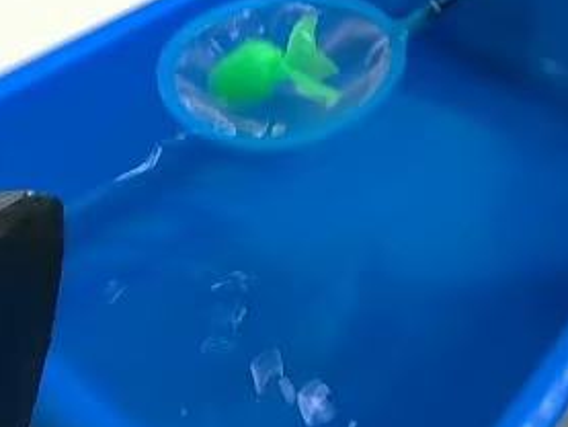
Operator: Could you check which is nearer to the camera, pixel <23, 419> or pixel <333, 101>?
Robot: Pixel <23, 419> is nearer.
Operator: what is the distance from camera to pixel <333, 103> minus the distance to pixel <21, 280>
I need it in inches.
Robot: by 6.5 inches
Operator: So how far is pixel <21, 280> from pixel <312, 109>? I need it in inches.
Robot: I'd say 6.9 inches.
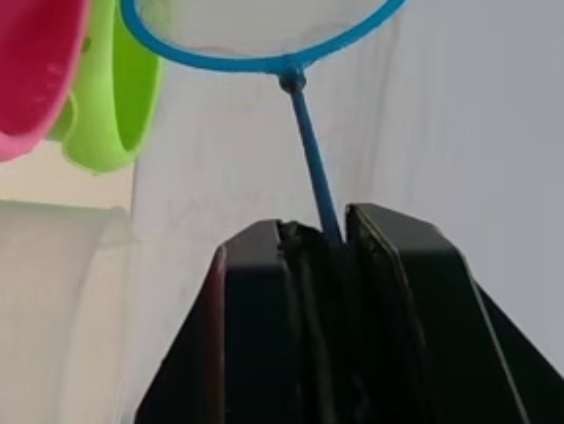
Operator: Could you check which is nearer to the camera, pixel <174, 391> or pixel <82, 124>?
Robot: Pixel <174, 391> is nearer.
Operator: So how far is pixel <82, 124> from pixel <82, 254>? I need it in inches.
Robot: I'd say 3.6 inches.
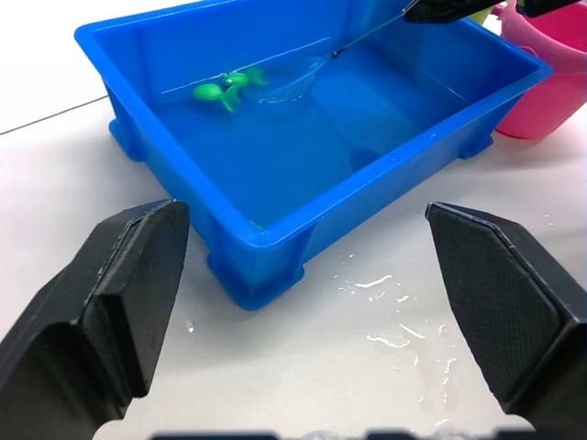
Operator: Could you check which is nearer to the camera, pixel <396, 109> or pixel <347, 416>?
Robot: Pixel <347, 416> is nearer.
Operator: So how far is pixel <382, 391> from pixel <347, 416>? I need it in inches.
Robot: I'd say 0.9 inches.
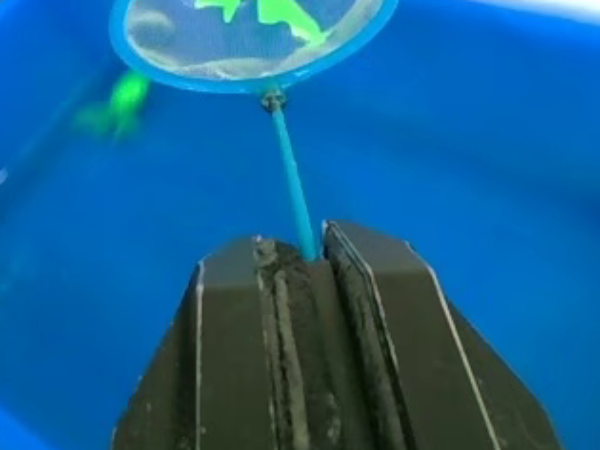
Operator: Could you check which is nearer to the camera, pixel <303, 73> or pixel <263, 347>?
Robot: Pixel <263, 347> is nearer.
Operator: So how far is pixel <263, 347> from pixel <420, 401>? I need it in inches.
Robot: I'd say 0.5 inches.
